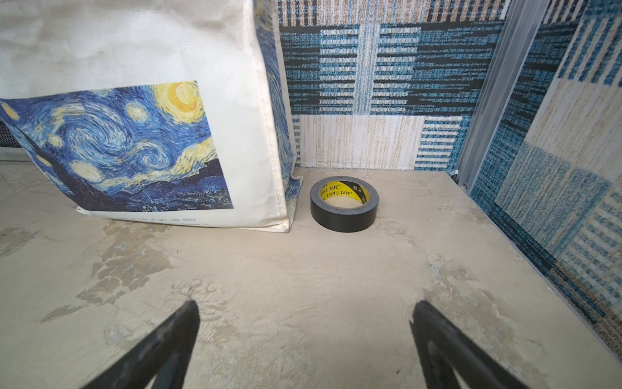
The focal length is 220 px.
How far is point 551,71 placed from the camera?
0.30 metres

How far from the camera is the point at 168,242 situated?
308 millimetres

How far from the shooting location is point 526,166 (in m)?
0.34

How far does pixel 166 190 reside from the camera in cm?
29.0

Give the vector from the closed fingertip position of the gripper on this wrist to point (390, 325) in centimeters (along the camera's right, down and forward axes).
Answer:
(8.1, 7.1, 11.9)

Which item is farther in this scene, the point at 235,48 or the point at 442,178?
the point at 442,178

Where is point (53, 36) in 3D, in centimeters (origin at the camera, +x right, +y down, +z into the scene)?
(-23.8, -13.6, 20.4)

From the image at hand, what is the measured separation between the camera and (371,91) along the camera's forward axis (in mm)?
426

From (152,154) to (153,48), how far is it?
111mm

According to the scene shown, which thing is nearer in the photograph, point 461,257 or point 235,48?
point 235,48

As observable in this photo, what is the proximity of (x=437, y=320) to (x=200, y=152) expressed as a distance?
0.852 feet

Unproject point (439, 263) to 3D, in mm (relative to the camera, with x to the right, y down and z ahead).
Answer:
(166, 82, 275)

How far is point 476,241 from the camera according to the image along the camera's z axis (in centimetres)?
30.3

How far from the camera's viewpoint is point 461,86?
40.5 centimetres

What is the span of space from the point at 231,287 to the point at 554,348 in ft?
1.03

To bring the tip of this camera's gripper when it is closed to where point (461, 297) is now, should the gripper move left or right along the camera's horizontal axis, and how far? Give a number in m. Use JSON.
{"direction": "right", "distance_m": 0.167}

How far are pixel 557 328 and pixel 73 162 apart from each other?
1.863ft

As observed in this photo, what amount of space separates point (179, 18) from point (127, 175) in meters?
0.20

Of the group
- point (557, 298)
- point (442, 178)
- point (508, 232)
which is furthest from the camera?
point (442, 178)

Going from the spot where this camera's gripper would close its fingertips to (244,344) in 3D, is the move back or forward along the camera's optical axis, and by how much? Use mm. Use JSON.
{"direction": "forward", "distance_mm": 107}

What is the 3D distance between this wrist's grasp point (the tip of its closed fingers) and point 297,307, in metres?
0.15

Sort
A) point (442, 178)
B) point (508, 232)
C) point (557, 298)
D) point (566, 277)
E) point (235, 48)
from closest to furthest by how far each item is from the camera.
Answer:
point (235, 48)
point (557, 298)
point (566, 277)
point (508, 232)
point (442, 178)

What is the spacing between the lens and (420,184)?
0.42 metres

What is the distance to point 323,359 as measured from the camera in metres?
0.19

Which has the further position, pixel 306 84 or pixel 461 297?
pixel 306 84

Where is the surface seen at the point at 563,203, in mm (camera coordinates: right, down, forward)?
(337, 13, 287)

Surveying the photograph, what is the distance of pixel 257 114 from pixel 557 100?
1.313 feet
